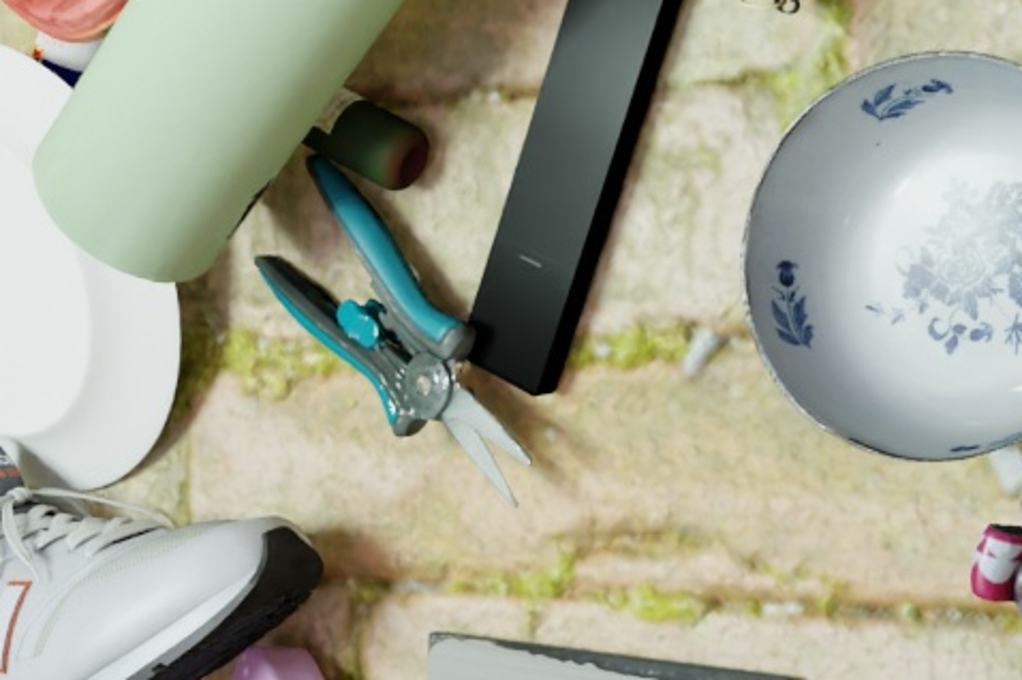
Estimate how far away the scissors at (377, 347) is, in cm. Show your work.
Opposite edges: (310, 154), (512, 502)
Physical span across the line of sight ≈ 14.0 cm
Apparent span = sqrt((512 - 310)^2 + (502 - 154)^2) = 402 px
Focal length ≈ 1960 px
Depth = focal length * physical span / apparent span = 1960 * 14.0 / 402 = 68.3 cm
